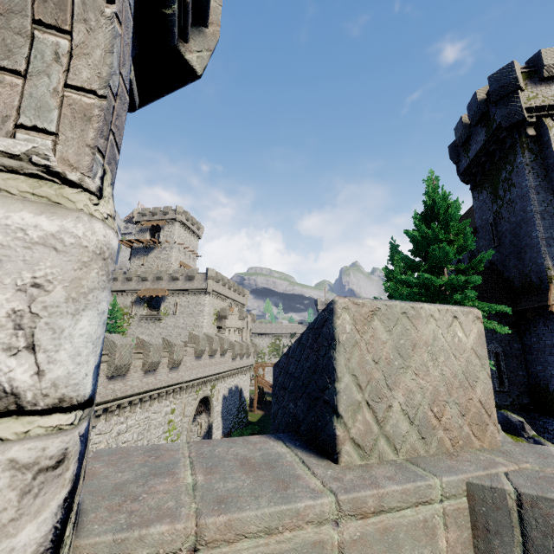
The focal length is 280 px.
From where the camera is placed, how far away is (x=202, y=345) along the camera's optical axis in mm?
25641

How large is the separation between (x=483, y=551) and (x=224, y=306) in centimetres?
5042

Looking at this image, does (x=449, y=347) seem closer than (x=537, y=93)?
Yes

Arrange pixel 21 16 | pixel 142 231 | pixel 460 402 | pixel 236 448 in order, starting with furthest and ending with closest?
pixel 142 231, pixel 460 402, pixel 236 448, pixel 21 16

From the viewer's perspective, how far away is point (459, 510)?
145 cm

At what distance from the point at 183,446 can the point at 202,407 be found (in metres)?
30.6

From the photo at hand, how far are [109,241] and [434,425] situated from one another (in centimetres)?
216

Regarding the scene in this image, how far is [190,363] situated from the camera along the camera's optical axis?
961 inches

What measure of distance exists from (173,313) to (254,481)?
49056 millimetres

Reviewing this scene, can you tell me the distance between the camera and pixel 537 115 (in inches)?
624

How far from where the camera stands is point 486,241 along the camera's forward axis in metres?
19.8

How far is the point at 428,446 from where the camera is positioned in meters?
1.78

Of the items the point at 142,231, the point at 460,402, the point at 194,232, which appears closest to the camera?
the point at 460,402

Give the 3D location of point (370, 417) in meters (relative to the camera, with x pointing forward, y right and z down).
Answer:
(1.69, 0.57, 0.86)

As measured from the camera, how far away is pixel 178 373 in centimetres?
2253

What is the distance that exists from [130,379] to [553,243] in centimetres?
2523

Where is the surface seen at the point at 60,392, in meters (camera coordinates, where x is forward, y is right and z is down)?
(0.80, -0.63, 0.33)

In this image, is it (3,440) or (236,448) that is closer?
(3,440)

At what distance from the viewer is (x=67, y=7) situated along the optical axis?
0.89 m

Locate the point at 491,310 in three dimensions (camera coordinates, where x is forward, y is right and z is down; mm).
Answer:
(12250, 9475, 1474)

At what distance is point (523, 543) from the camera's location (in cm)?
136

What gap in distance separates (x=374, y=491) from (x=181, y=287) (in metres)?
49.1

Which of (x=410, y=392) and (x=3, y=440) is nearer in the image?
(x=3, y=440)
